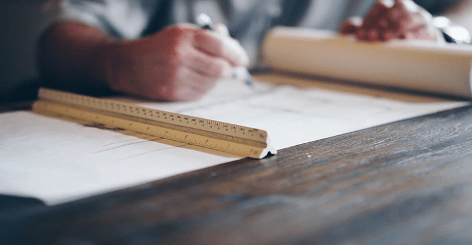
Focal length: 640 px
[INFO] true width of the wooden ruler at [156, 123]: 0.9 inches
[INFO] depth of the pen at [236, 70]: 33.5 inches
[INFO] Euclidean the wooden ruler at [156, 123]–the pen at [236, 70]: 11.2 inches
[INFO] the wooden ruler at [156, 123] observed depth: 23.0 inches
